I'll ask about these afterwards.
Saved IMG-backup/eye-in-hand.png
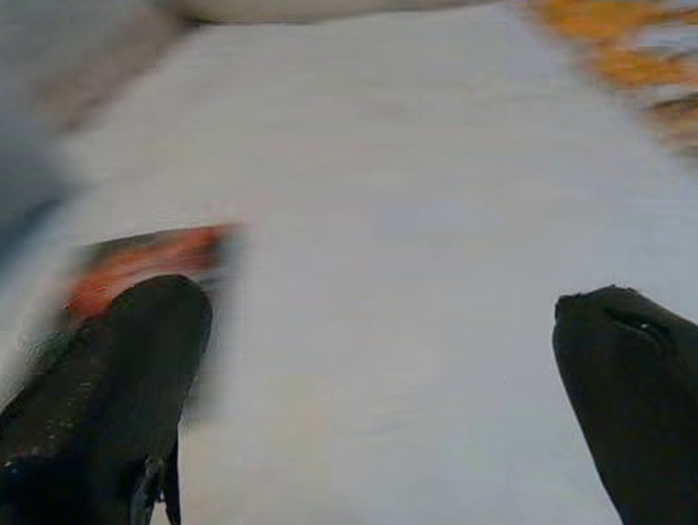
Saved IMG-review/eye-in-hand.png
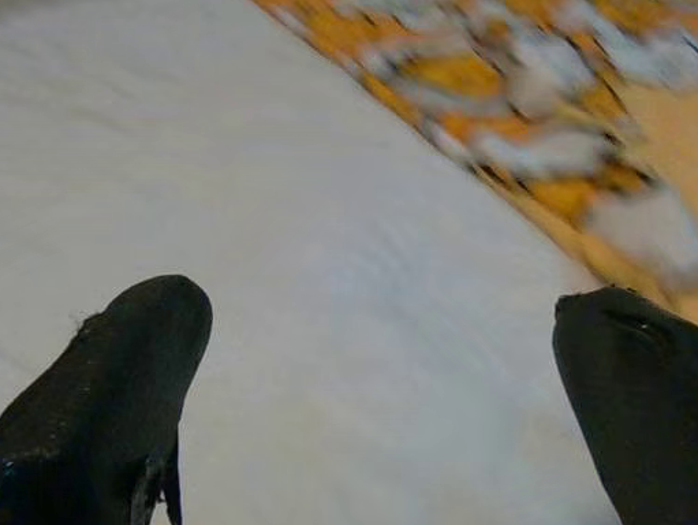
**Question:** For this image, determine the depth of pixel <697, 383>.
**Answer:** about 0.07 metres

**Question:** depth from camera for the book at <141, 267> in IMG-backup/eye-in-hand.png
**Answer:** about 0.48 metres

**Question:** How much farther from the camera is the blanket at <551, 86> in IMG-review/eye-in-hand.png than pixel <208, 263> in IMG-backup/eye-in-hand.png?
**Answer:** 0.08 metres

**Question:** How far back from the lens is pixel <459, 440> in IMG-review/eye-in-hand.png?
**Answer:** about 0.30 metres

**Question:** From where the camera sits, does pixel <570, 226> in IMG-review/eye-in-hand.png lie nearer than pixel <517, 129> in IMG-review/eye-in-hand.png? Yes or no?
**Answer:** yes

